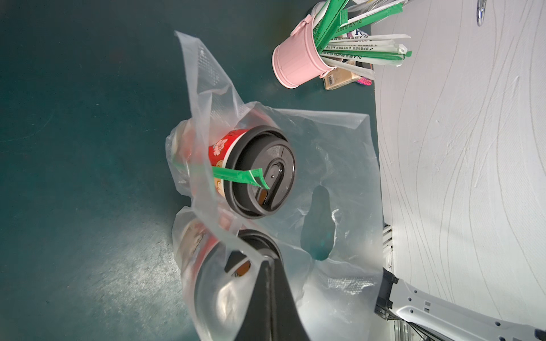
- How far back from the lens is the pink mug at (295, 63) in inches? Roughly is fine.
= 14
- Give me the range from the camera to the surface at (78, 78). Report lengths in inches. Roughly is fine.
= 9
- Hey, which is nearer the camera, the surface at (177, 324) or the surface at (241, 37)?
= surface at (177, 324)
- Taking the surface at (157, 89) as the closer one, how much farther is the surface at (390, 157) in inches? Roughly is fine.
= 15
